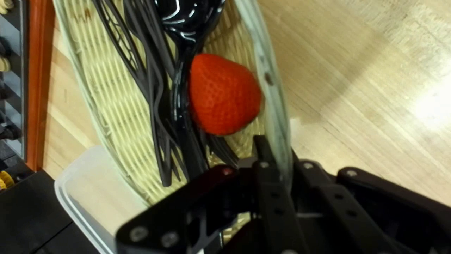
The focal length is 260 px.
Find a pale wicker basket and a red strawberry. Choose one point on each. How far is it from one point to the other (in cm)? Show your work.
Pale wicker basket: pixel (109, 102), depth ~ 21.8 cm
Red strawberry: pixel (226, 95), depth ~ 15.1 cm
Gap across the image ~ 9.8 cm
Depth gap = 21.8 - 15.1 = 6.7 cm
Distance = sqrt(gap across the image**2 + depth gap**2) = sqrt(9.8**2 + 6.7**2) = 11.9 cm
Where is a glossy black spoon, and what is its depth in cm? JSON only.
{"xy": [180, 91], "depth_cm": 16.9}
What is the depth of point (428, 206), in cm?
9.8
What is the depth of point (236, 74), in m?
0.154
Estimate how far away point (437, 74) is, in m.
0.177
